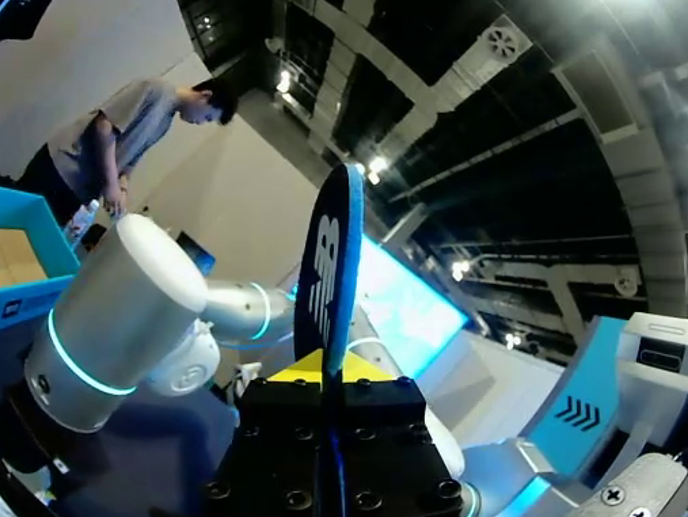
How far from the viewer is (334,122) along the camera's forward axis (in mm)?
5959

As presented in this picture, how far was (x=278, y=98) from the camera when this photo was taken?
6.41 meters

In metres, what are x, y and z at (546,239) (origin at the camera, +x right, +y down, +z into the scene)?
(3.554, -0.271, 4.133)

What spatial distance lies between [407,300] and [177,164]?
225.5cm

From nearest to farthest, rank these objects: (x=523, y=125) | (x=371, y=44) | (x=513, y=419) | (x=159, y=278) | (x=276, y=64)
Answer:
(x=159, y=278) → (x=513, y=419) → (x=523, y=125) → (x=371, y=44) → (x=276, y=64)

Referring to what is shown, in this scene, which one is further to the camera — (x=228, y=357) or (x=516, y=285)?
(x=516, y=285)

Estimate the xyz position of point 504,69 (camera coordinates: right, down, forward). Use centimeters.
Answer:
(204.1, -231.0, 260.1)

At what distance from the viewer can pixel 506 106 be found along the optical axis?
301.6cm

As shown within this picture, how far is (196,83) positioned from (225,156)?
2.433 feet

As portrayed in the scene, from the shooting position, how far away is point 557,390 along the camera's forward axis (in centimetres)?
159.9

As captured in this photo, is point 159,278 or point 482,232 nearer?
point 159,278

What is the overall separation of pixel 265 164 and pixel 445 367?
238.7cm

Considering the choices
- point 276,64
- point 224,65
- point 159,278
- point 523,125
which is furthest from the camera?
point 276,64

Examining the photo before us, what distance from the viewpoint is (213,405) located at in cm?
85.9

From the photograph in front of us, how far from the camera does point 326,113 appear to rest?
5.86m

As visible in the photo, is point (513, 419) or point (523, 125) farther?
point (523, 125)

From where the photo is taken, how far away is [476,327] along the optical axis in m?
6.75

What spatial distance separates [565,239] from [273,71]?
7184mm

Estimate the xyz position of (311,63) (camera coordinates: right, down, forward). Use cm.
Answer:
(-63.8, -392.7, 479.9)

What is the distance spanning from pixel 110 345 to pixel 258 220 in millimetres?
2214

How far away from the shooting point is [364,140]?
18.826ft

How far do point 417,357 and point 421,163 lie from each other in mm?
4451

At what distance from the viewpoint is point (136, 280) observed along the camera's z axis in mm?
141
